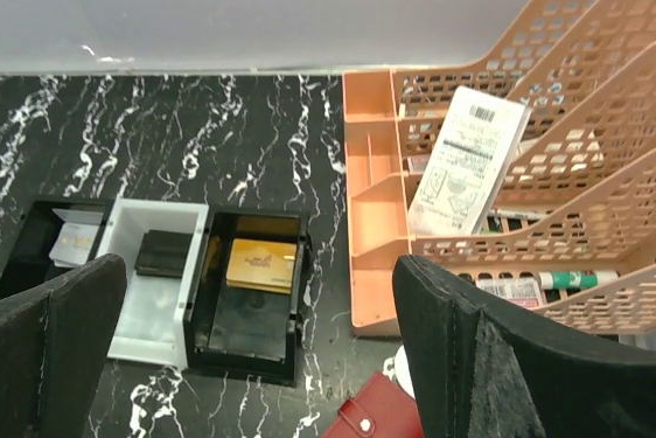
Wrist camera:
[request] Suppose the wallet located at <374, 433> is centered in the frame; which way should the camera turn to center the orange-gold card located at <260, 263> instead, left or right?
A) left
B) right
[reply] A) left
[request] If this photo were flipped vertically, top to bottom, would the orange-gold card located at <260, 263> be on the right or left side of the wallet located at <374, 433>?
A) left
B) right
[reply] A) left
[request] Scanning the photo bottom row first and moving up, which gets encountered later, the orange-gold card located at <260, 263> or the wallet located at <374, 433>?
A) the wallet
B) the orange-gold card
[reply] B) the orange-gold card
